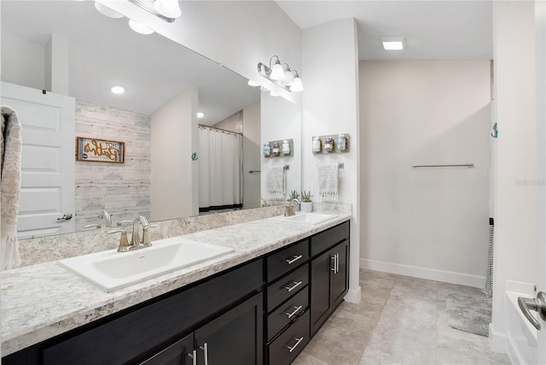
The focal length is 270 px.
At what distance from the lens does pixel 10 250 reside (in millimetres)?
777

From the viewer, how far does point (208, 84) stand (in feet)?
6.07

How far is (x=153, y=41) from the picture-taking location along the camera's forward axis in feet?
4.86

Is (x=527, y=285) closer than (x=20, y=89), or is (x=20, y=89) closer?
(x=20, y=89)

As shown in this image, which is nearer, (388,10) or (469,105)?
(388,10)

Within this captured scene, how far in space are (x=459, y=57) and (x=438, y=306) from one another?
8.77 feet

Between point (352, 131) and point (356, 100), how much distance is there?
11.9 inches

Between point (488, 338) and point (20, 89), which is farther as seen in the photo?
point (488, 338)

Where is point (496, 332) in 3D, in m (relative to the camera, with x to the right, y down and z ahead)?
(1.58, 1.06, 1.89)

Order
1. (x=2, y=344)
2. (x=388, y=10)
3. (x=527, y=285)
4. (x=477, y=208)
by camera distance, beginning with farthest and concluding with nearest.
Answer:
(x=477, y=208) > (x=388, y=10) > (x=527, y=285) > (x=2, y=344)

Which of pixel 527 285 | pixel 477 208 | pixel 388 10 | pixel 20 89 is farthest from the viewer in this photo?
pixel 477 208

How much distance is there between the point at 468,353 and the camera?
1.85 meters

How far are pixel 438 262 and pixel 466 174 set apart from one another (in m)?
1.06

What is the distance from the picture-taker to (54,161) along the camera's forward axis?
113cm

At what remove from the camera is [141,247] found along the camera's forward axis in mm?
1266

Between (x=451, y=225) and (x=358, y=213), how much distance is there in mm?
1279

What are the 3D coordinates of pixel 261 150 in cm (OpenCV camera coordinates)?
(-10, -29, 240)

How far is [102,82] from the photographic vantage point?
130 centimetres

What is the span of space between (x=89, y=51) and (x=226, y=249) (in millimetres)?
1118

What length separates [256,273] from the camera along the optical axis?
1.30 metres

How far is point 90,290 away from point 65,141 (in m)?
0.69

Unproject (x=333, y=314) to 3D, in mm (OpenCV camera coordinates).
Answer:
(545, 1181, 2385)

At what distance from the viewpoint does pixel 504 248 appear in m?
1.84
